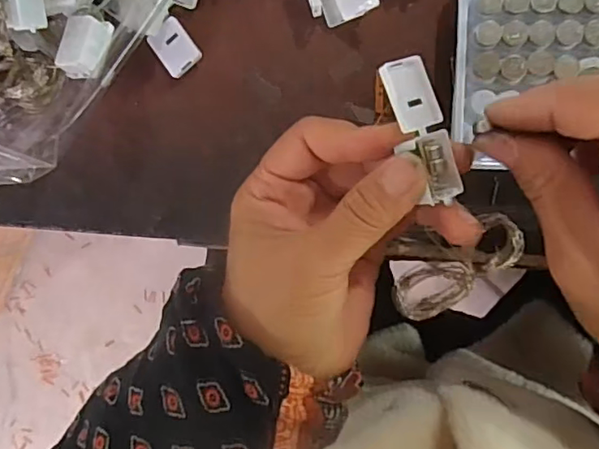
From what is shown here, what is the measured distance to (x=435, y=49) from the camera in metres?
0.282

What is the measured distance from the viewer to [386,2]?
0.920ft

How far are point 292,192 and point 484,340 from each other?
0.895 ft

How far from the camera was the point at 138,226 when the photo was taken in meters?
0.293

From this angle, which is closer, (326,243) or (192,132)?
(326,243)

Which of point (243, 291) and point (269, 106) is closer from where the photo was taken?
point (243, 291)

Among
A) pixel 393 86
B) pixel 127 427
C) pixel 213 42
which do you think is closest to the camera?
pixel 393 86

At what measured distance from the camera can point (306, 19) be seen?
281 millimetres

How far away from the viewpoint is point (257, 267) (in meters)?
0.227

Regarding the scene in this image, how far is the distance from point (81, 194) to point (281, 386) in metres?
0.154

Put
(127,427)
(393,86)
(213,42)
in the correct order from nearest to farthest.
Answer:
(393,86) → (127,427) → (213,42)

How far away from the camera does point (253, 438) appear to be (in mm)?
230

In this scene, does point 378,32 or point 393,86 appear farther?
point 378,32

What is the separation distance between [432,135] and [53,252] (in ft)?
3.162

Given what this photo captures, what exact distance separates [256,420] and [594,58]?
0.219m

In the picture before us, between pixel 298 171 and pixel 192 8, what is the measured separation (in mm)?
114

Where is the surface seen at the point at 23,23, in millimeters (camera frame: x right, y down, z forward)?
(-117, -85, 220)

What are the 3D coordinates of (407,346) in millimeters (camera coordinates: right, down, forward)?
(75, 85, 417)

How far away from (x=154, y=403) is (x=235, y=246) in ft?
0.245

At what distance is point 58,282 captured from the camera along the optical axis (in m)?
1.050

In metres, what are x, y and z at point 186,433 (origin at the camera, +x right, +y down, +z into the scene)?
(-0.047, 0.085, 0.234)

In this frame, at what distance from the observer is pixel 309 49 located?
28.3cm

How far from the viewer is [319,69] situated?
0.286 m
